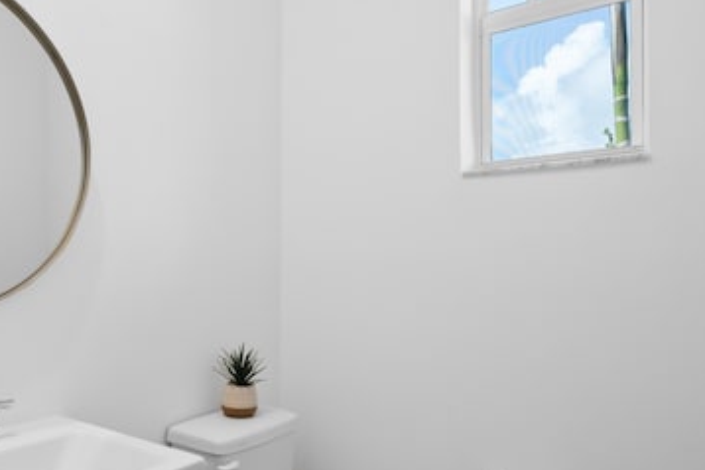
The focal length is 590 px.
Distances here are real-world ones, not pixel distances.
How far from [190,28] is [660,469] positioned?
1.67m

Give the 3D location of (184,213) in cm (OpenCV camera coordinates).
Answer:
(-49, -6, 164)

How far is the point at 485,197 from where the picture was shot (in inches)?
68.3

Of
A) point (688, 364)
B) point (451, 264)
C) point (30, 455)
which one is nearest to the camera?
point (30, 455)

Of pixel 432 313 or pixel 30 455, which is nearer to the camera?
pixel 30 455

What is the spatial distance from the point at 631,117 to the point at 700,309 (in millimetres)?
505

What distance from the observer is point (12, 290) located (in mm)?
1160

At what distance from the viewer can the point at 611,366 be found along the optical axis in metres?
1.57

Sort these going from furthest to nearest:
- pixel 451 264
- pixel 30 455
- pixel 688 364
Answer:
pixel 451 264
pixel 688 364
pixel 30 455

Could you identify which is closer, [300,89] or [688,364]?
[688,364]

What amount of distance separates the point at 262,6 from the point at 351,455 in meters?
1.52

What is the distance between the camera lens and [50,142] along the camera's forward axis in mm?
1285

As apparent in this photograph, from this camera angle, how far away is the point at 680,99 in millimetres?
1537

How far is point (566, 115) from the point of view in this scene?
70.0 inches

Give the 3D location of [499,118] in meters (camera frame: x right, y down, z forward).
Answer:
(0.41, -0.34, 1.86)

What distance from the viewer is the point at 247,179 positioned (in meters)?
1.90

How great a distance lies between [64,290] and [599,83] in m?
1.49

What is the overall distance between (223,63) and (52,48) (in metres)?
0.62

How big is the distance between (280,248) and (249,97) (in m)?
0.53

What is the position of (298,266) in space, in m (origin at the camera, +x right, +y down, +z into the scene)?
(-0.20, 0.11, 2.02)

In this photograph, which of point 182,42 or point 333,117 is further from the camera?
point 333,117

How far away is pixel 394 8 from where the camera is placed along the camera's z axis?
74.2 inches

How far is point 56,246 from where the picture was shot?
1.26 metres
